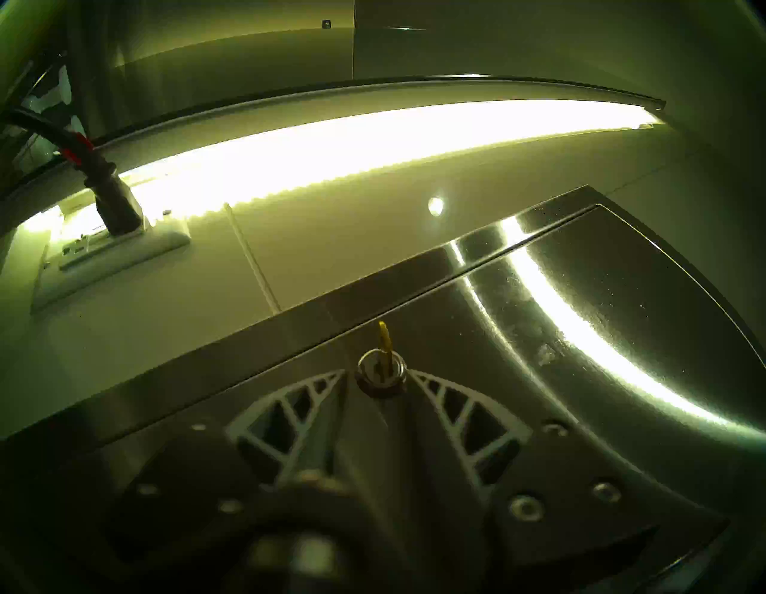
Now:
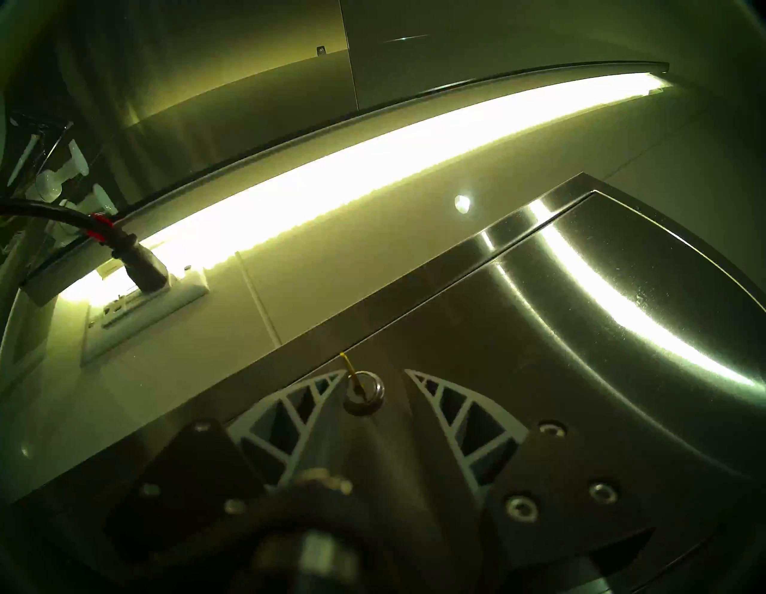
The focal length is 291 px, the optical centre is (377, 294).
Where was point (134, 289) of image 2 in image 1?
[101, 229]
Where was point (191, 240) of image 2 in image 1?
[172, 184]
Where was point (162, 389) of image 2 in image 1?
[127, 349]
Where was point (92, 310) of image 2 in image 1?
[49, 249]
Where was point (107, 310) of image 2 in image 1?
[66, 250]
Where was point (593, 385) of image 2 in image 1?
[603, 384]
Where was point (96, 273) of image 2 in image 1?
[58, 210]
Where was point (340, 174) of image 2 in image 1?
[347, 143]
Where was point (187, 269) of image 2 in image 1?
[166, 213]
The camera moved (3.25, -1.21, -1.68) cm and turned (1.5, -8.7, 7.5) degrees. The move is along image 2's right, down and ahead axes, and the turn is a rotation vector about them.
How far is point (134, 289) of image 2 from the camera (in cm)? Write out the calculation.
In image 1: (101, 229)
Lens distortion: too large to triangulate
Depth ≈ 22.1 cm
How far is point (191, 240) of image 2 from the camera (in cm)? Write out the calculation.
In image 1: (172, 184)
Lens distortion: too large to triangulate
Depth ≈ 25.5 cm
